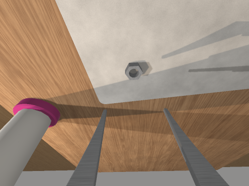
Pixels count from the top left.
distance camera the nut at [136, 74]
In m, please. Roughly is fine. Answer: 0.18 metres.
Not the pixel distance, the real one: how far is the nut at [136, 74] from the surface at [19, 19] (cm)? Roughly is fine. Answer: 18 centimetres.
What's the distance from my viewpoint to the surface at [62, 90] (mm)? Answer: 217 millimetres.
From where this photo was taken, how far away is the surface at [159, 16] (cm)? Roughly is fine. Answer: 14 centimetres.
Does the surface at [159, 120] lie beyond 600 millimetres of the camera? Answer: No.
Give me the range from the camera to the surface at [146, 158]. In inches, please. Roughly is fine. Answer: 19 inches.
